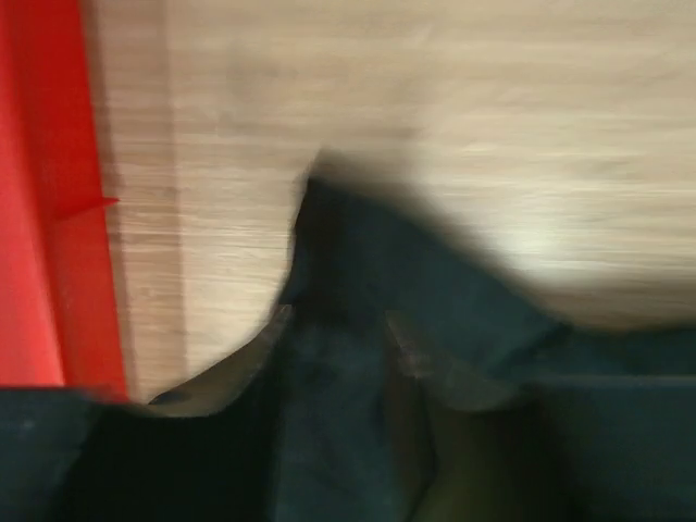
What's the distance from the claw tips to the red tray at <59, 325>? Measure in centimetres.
12.3 centimetres
